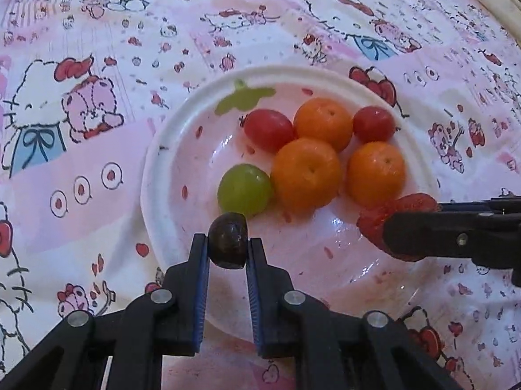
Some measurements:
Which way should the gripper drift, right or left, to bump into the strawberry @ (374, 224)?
Right.
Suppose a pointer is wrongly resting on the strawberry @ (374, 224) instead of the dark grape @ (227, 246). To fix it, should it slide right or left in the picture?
Left.
